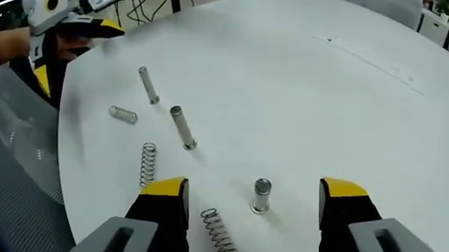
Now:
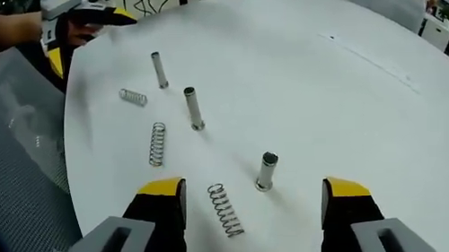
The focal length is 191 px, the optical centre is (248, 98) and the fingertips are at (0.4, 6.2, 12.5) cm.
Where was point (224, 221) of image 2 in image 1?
[219, 246]
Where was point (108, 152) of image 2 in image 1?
[100, 173]
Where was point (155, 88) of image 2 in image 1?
[146, 104]
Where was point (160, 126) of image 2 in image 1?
[150, 146]
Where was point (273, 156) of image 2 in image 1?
[266, 184]
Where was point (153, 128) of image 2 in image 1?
[143, 148]
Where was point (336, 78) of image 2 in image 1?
[335, 83]
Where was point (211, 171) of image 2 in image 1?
[205, 193]
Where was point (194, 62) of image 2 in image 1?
[186, 74]
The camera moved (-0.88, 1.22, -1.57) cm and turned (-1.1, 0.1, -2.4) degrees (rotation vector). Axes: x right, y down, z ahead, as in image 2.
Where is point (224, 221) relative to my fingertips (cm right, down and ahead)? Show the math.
In image 1: (219, 246)
Lens distortion: too large to triangulate
Estimated depth: about 14.5 cm
Right of the camera: about -2.2 cm
Down from the camera: about 11.0 cm
Offset = (right, down, depth) - fingertips = (-2.2, 11.0, 14.5) - (0.4, 6.2, 12.5) = (-2.6, 4.8, 2.0) cm
Between the fingers? no
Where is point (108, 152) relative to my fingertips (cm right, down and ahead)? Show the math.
In image 1: (100, 173)
Lens distortion: too large to triangulate
Estimated depth: about 18.4 cm
Right of the camera: about -17.5 cm
Down from the camera: about 6.8 cm
Offset = (right, down, depth) - fingertips = (-17.5, 6.8, 18.4) - (0.4, 6.2, 12.5) = (-17.9, 0.6, 5.9) cm
Between the fingers? no
